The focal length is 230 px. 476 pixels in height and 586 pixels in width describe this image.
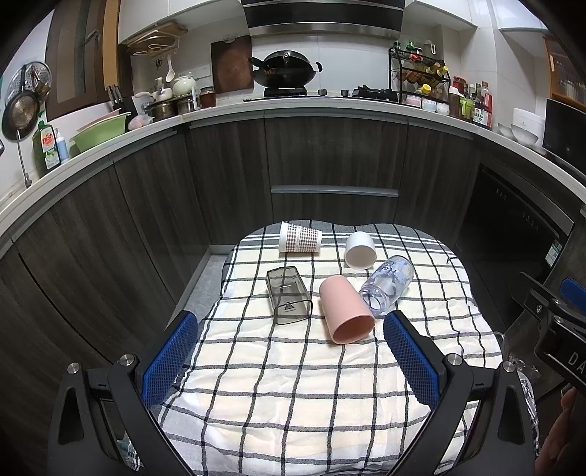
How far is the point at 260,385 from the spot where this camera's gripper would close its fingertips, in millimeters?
239

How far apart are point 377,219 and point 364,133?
422 mm

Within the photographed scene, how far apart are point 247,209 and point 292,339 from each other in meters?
0.830

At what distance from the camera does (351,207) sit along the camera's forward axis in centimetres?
101.1

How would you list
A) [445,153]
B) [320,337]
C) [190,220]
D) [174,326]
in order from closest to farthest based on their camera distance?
1. [174,326]
2. [320,337]
3. [445,153]
4. [190,220]

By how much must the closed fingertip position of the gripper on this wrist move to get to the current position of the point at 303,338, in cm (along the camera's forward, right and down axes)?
(22.7, 2.1, 11.7)

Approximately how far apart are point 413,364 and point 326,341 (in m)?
0.298

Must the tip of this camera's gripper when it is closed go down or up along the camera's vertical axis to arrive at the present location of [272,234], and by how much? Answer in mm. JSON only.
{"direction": "up", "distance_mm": 74}

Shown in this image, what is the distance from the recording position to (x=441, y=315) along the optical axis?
360mm

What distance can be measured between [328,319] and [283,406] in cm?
15.5

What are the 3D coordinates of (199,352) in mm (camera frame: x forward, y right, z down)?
(334, -156, 179)

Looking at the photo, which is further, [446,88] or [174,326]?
[446,88]

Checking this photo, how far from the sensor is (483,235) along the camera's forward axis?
2.461ft

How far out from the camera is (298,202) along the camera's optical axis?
102.9 centimetres

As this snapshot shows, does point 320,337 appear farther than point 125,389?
Yes

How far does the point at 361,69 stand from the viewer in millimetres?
1009

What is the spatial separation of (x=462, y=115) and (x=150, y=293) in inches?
65.16

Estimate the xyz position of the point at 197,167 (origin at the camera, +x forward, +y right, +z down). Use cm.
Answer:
(95.7, -44.2, -38.3)

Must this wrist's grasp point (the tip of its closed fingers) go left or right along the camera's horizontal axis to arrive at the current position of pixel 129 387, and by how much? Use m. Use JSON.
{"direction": "left", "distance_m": 0.053}

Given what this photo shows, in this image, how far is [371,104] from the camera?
0.693 m

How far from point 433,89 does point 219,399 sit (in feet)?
5.102

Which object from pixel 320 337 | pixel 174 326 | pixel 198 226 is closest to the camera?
pixel 174 326

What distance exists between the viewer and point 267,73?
789 millimetres

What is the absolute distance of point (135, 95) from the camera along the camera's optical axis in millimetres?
874

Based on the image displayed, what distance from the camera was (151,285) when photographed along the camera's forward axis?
728 millimetres

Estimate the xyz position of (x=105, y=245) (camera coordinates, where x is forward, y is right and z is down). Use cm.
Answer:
(49.4, -54.3, -0.9)

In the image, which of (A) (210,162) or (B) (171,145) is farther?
(A) (210,162)
